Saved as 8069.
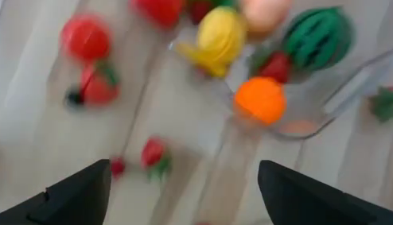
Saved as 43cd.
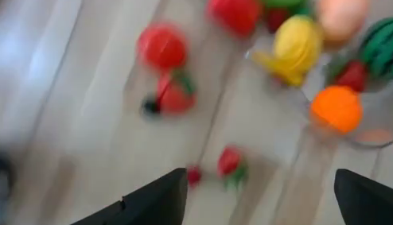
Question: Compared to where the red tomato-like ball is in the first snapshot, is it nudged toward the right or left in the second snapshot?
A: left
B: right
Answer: B

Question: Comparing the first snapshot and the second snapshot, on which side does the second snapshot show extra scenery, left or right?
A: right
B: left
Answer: B

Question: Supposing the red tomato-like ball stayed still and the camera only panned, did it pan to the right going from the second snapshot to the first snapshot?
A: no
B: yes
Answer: B

